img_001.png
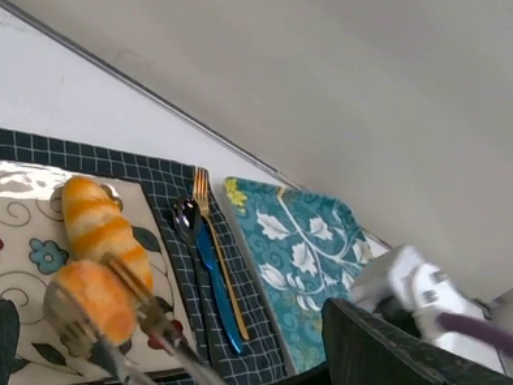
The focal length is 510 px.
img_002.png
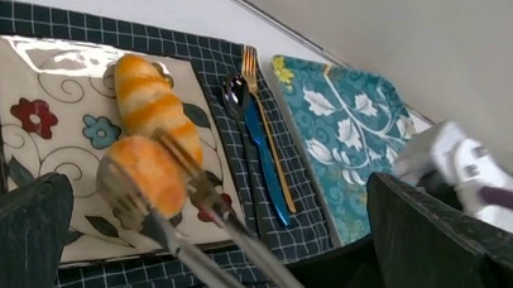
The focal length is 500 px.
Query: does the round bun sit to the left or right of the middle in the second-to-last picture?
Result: left
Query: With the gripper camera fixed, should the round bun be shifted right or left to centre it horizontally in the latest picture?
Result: right
